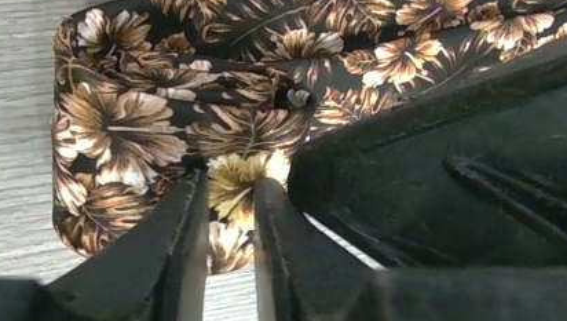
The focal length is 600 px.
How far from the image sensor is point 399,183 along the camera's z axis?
0.322ft

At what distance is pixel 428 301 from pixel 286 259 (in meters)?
0.058

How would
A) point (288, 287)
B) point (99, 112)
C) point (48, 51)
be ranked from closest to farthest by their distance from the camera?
1. point (288, 287)
2. point (99, 112)
3. point (48, 51)

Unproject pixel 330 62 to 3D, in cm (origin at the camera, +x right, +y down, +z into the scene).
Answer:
(1.3, -2.8, 17.2)

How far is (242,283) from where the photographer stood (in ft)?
0.699

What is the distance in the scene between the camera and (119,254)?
0.092 metres

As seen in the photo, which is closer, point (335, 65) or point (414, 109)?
point (414, 109)

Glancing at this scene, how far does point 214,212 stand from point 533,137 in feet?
0.267

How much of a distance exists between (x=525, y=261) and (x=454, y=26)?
0.109 metres

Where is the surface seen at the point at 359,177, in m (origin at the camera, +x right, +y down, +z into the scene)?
(0.013, 0.003, 0.102)

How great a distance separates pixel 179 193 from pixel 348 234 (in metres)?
0.039

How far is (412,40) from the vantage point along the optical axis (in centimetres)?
17.8

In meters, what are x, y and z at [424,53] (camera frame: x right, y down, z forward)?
(0.042, -0.032, 0.180)

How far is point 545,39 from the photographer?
0.627 ft

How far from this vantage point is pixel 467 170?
0.295ft

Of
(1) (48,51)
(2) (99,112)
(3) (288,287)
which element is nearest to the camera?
(3) (288,287)

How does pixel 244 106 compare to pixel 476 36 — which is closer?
pixel 244 106

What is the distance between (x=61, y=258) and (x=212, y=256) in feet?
0.215

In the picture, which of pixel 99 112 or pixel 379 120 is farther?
pixel 99 112

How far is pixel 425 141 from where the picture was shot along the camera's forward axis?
9.2 centimetres

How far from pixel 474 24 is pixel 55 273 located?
0.499 ft

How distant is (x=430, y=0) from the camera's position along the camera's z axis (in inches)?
6.94

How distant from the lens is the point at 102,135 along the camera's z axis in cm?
13.4
